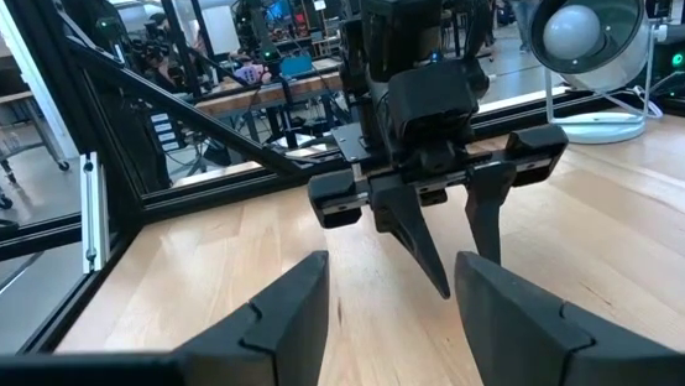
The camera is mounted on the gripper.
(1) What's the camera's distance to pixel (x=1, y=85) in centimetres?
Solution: 402.7 cm
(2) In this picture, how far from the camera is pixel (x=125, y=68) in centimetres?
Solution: 49.0 cm
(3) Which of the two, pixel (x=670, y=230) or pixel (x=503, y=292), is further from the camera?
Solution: pixel (x=670, y=230)
